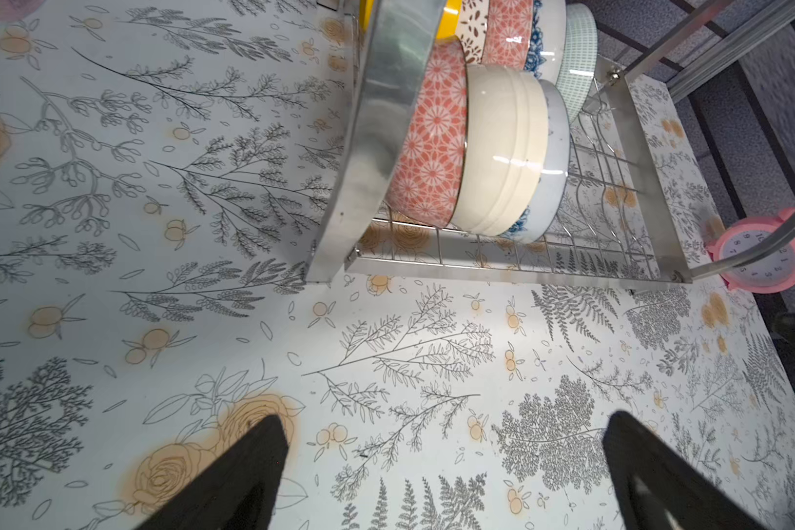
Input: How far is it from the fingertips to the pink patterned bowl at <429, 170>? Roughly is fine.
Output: About 12 cm
